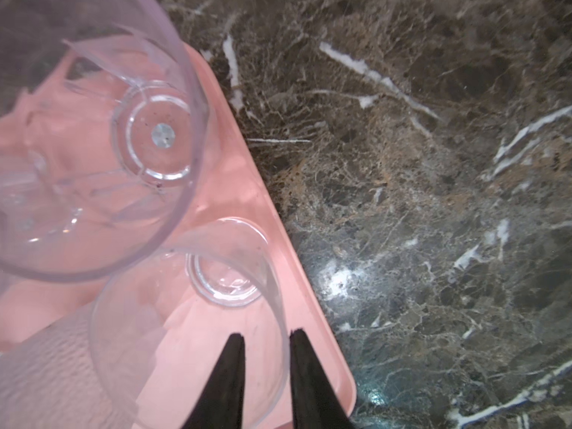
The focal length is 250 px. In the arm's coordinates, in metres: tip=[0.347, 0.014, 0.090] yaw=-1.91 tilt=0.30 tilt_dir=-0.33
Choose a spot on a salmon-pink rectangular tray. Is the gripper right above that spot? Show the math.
Salmon-pink rectangular tray: at (36, 302)
Spot straight below the gripper: (265, 263)
Offset right in the picture ~ -0.155 m
Offset up in the picture ~ -0.026 m
Picture right, in the arm's axes = (cos(yaw), sin(yaw)) = (cos(-1.91), sin(-1.91)) = (-0.333, -0.943)
Picture up, in the arm's axes = (-sin(yaw), cos(yaw)) = (0.943, -0.333)
Move = offset right * picture right + offset up * picture up = -0.155 * (-0.333, -0.943) + (-0.026) * (0.943, -0.333) = (0.027, 0.155) m
Target = tip + move = (0.347, 0.014) + (0.027, 0.155) = (0.374, 0.169) m
Distance to move = sqrt(0.027**2 + 0.155**2) = 0.157 m
Lined up (within 0.02 m)? 0.157 >= 0.02, so no
